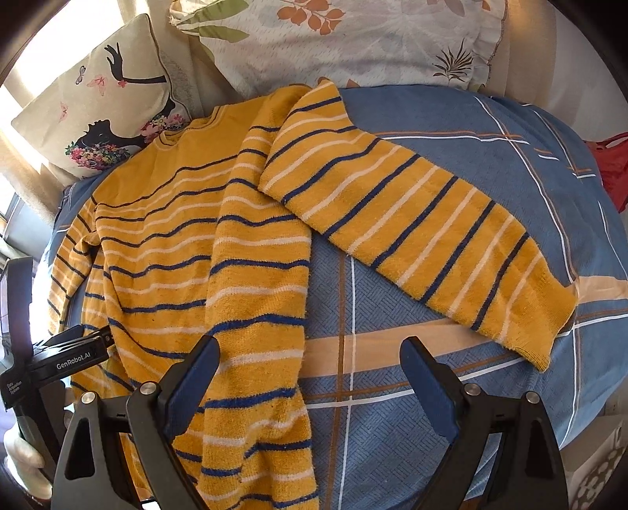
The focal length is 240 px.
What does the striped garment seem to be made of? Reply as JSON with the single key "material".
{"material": "soft knitted fabric"}
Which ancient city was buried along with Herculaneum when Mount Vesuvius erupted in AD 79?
Pompeii
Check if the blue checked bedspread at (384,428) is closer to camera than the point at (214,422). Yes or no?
No.
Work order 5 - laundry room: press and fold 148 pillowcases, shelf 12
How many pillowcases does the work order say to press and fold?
The work order says to press and fold 148 pillowcases.
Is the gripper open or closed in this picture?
It is open
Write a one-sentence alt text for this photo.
A mustard-yellow striped sweater lies on a blue patterned bedspread in front of a robot gripper, with printed pillows behind it.
